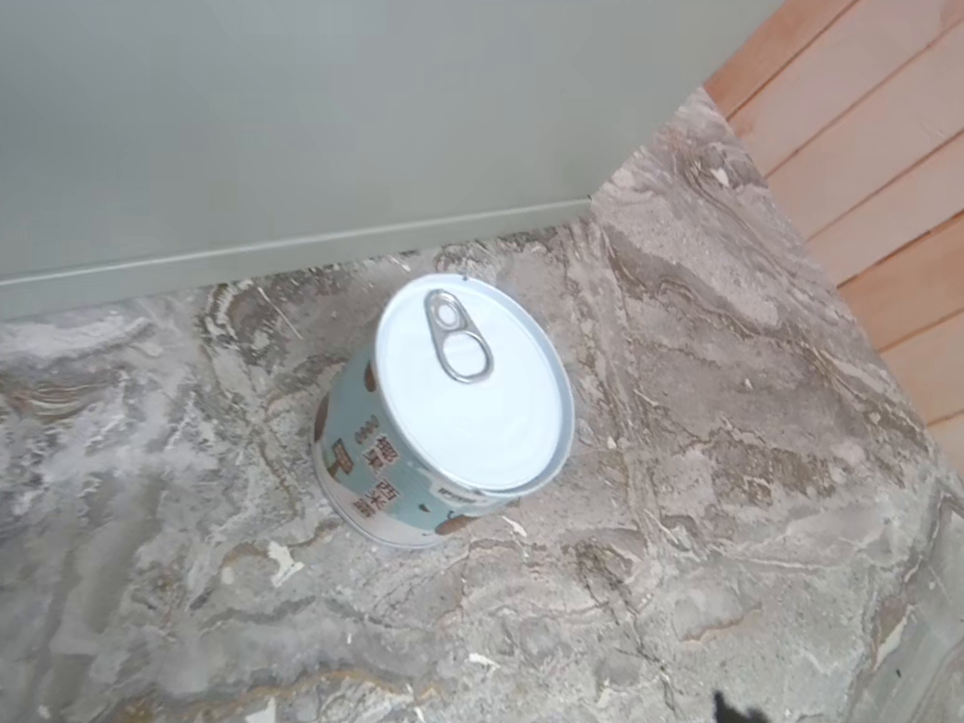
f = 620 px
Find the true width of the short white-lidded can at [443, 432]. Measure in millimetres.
94 mm.

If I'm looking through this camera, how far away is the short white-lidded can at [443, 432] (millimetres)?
188 mm.

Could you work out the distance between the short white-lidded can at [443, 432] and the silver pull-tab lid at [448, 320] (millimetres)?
40 mm.

